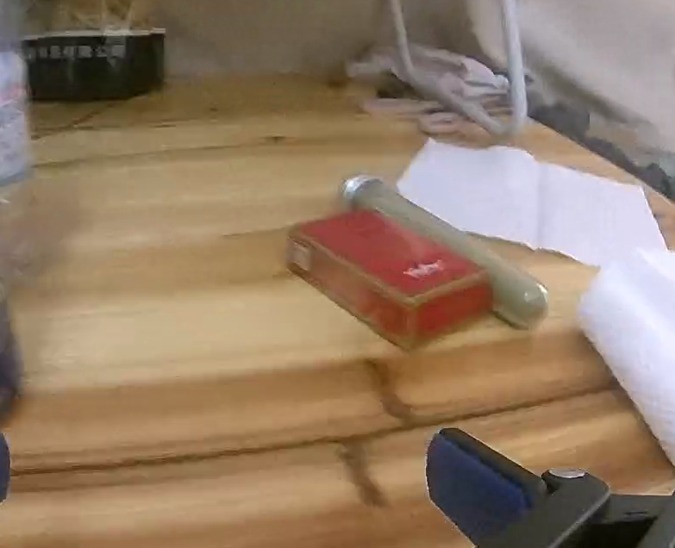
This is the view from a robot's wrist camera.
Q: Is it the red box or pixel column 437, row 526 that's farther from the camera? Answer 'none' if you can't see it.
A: the red box
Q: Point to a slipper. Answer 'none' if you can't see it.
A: none
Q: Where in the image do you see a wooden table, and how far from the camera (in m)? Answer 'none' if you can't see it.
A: column 184, row 317, 0.276 m
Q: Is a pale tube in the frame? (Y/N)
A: Y
